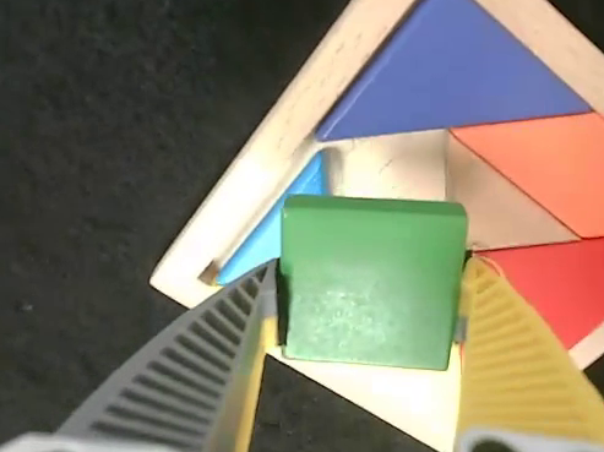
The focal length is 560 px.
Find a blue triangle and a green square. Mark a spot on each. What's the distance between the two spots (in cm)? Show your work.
Blue triangle: pixel (451, 69), depth ≈ 12.9 cm
Green square: pixel (370, 265), depth ≈ 11.6 cm
Offset in the image plane ≈ 4.8 cm
Depth offset = 12.9 - 11.6 = 1.3 cm
Straight-line distance = √(offset in the image plane² + depth offset²) = √(4.8² + 1.3²) = 5.0 cm
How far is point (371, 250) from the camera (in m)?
0.115
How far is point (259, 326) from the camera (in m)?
0.109
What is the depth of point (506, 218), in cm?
14.4
